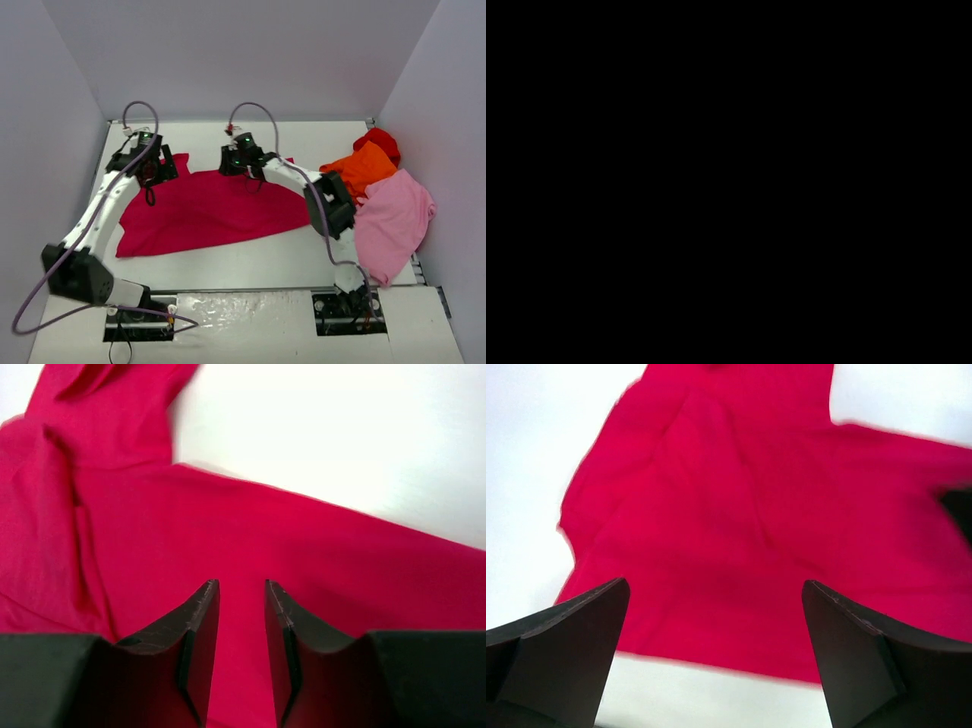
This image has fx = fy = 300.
The forward distance from the fingertips along the approach axis to the cloth at (342, 569) is 24 mm.
